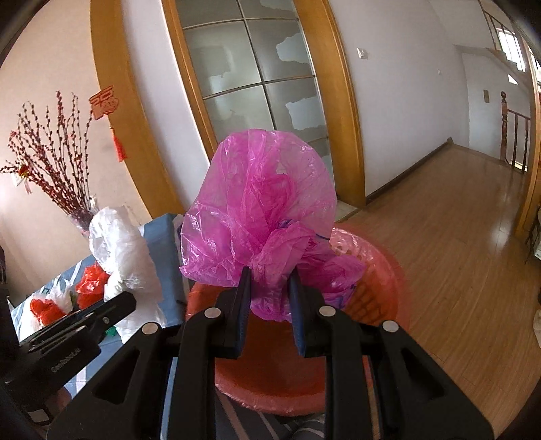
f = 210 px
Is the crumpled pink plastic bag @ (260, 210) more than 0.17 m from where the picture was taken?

no

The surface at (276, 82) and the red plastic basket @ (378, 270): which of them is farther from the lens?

surface at (276, 82)

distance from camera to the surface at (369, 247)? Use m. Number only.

0.266

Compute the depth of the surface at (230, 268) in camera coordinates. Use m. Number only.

0.134

